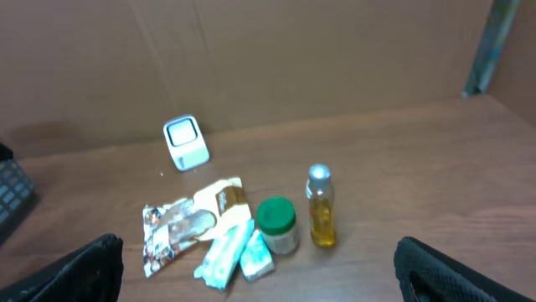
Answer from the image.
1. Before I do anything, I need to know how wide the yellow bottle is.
1.4 in
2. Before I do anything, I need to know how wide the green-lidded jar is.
2.4 in
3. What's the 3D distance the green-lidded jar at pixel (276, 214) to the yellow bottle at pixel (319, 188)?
3.6 in
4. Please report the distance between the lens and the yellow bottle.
16.0 in
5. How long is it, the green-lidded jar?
3.9 in
